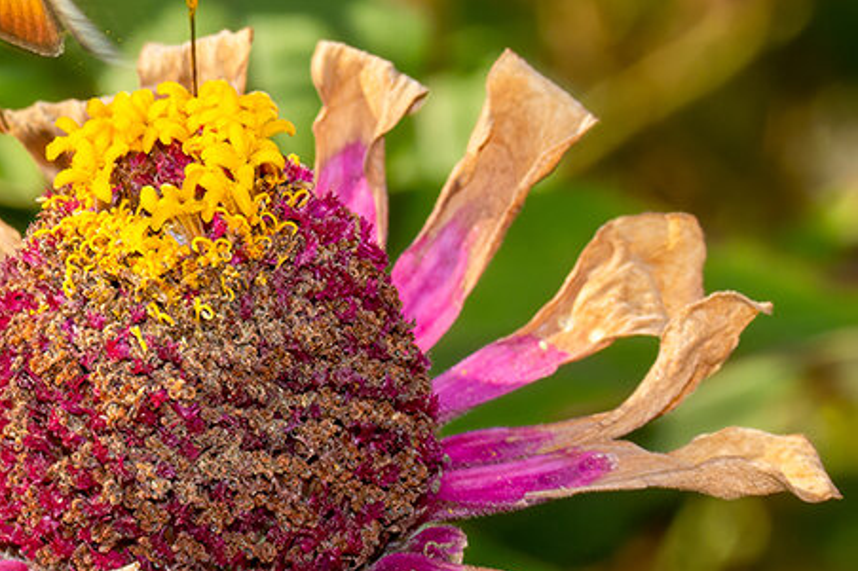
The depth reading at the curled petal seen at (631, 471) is 15.8 centimetres.
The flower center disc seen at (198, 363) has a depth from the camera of 15.7 centimetres.
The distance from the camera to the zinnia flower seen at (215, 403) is 15.6 centimetres.
